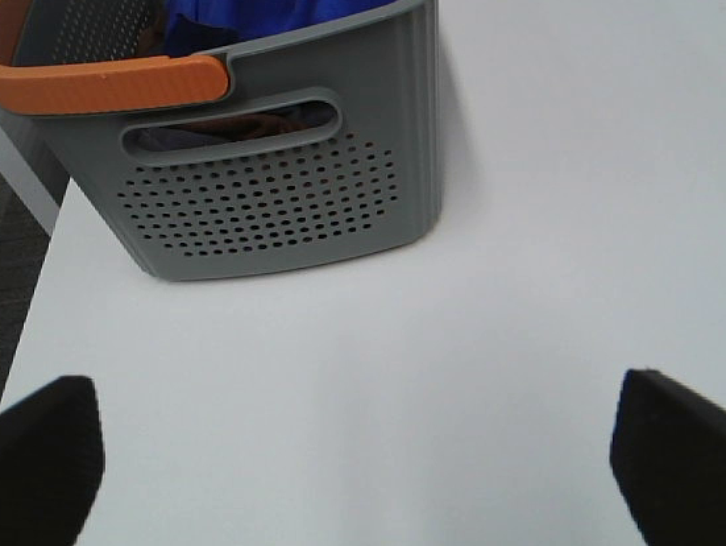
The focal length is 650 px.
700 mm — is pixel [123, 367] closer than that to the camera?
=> yes
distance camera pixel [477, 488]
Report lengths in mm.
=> Approximately 360 mm.
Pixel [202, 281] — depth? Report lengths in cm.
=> Depth: 47.4 cm.
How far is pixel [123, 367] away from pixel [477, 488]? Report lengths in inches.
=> Approximately 9.5 in.
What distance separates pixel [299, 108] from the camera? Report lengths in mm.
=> It's about 368 mm away.
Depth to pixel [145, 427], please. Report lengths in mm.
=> Close to 409 mm.
